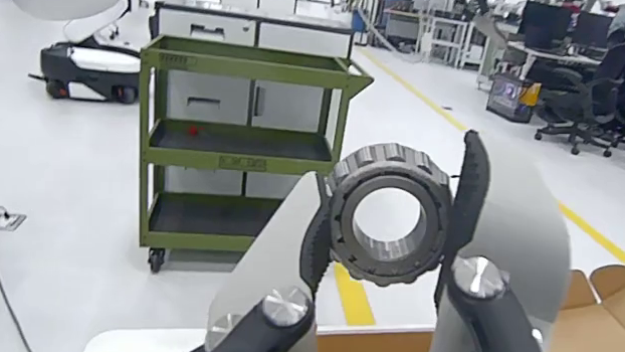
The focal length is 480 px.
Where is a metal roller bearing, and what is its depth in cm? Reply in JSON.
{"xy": [388, 166], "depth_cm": 12.7}
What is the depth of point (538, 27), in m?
3.788
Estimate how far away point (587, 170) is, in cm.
322.8
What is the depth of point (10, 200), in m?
1.872
